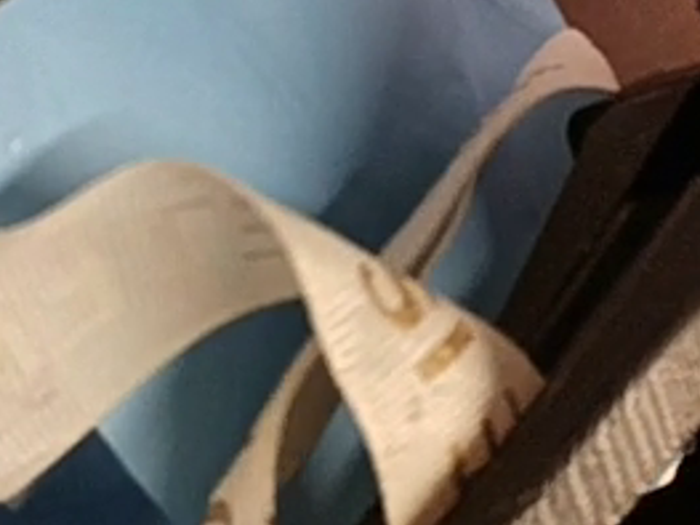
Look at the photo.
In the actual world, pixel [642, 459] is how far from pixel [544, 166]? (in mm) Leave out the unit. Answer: 74
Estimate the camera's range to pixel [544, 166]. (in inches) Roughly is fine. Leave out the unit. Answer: 5
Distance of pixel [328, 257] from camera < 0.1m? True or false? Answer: True.
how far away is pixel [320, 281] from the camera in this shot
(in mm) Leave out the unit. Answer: 71
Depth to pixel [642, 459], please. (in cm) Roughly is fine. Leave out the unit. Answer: 7
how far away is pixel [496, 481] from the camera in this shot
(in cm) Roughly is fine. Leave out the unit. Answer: 7
